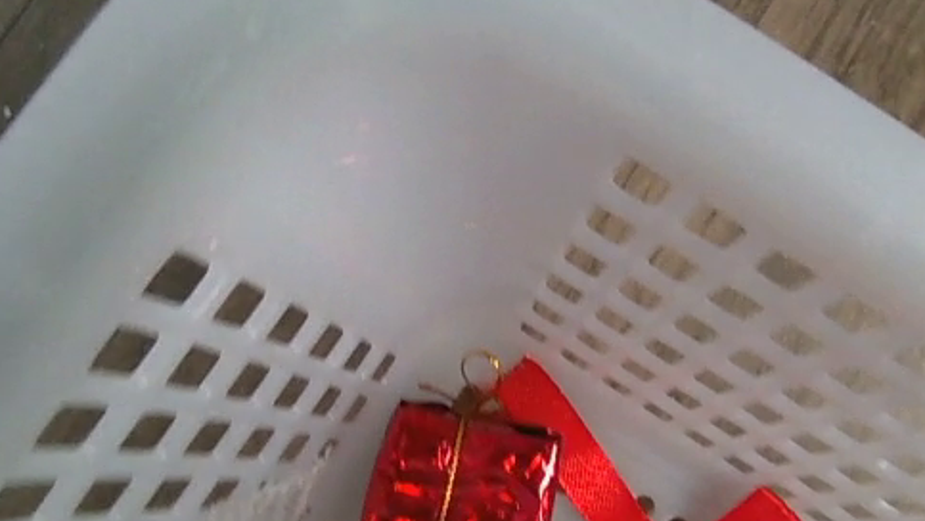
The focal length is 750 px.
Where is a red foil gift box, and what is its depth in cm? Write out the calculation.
Pixel: (462, 489)
Edges: (371, 481), (551, 520)
Apparent size = √((551 − 371)² + (520 − 481)²) = 184 px
Actual size ≈ 3.3 cm
Depth = focal length × actual size / apparent size = 750 × 3.3 / 184 = 13.5 cm
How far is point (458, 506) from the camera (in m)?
0.134
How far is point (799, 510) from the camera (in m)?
0.163
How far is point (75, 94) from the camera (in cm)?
7.1
